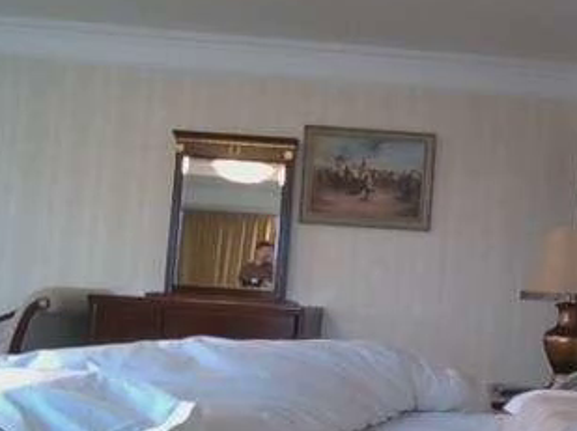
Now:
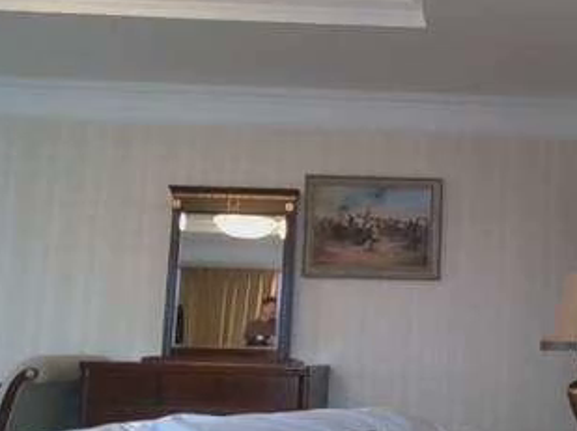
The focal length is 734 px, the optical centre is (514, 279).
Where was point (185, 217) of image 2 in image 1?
[188, 161]
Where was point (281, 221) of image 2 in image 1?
[279, 168]
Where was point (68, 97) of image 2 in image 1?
[74, 40]
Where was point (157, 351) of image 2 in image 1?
[160, 288]
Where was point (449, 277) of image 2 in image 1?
[438, 228]
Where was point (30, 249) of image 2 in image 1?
[38, 186]
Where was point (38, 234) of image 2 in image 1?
[45, 172]
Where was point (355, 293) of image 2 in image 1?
[349, 241]
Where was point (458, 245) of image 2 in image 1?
[448, 198]
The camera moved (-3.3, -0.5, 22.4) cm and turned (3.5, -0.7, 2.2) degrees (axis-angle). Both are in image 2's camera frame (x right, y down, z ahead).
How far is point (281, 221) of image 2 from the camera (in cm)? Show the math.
Match in image 1: (279, 168)
Lens distortion: small
Without the rotation = (279, 168) rotated by (-3.5, 0.7, -2.2) degrees = (287, 223)
Shift in x = 287 − 281 = 6 px, too small to triangulate
Depth ≈ 401.3 cm
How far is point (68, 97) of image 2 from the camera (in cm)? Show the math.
Match in image 1: (74, 40)
Lens distortion: small
Without the rotation = (74, 40) rotated by (-3.5, 0.7, -2.2) degrees = (86, 107)
Shift in x = 86 − 68 = 18 px
Pixels from centre = 86 − 514 = -428 px
Depth = (focal length × move right − pixels from centre × move ahead) / shift = (734 × (-3.3) − (-428) × 22.4) / 18 = (-2422.2 − (-9587.2)) / 18 = 7165 / 18 = 398.1 cm
